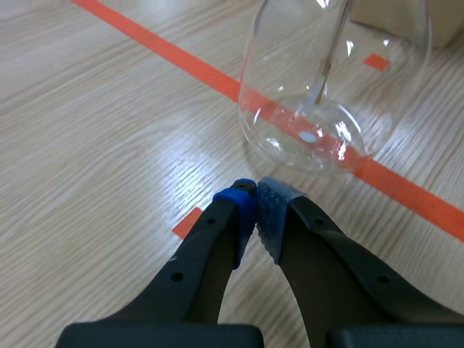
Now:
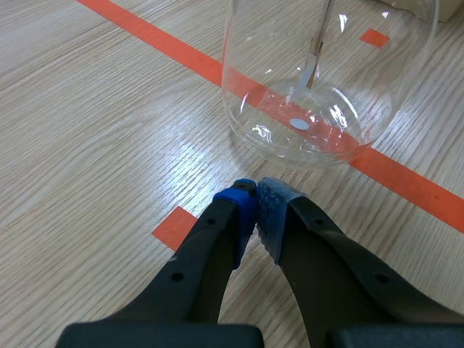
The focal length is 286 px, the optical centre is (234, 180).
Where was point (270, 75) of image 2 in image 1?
[281, 92]
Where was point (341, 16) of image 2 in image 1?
[348, 41]
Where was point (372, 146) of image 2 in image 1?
[374, 158]
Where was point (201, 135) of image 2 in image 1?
[218, 143]
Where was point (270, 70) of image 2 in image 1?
[281, 87]
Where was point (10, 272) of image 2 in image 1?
[42, 261]
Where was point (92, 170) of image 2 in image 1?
[117, 172]
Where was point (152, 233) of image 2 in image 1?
[172, 231]
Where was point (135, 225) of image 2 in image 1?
[156, 222]
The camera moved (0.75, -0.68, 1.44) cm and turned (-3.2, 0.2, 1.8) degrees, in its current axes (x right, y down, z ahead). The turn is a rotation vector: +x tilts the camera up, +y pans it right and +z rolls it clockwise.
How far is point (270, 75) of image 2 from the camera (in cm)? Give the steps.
Same point in image 1: (281, 92)
Lens distortion: small
Without the rotation = (281, 92) rotated by (3.2, -0.2, -1.8) degrees = (278, 73)
Parallax in x = 278 - 270 = 8 px, too small to triangulate
Depth by eye ≈ 20.4 cm
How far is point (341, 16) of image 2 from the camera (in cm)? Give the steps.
Same point in image 1: (348, 41)
Lens distortion: small
Without the rotation = (348, 41) rotated by (3.2, -0.2, -1.8) degrees = (345, 17)
Parallax in x = 345 - 341 = 4 px, too small to triangulate
Depth by eye ≈ 24.7 cm
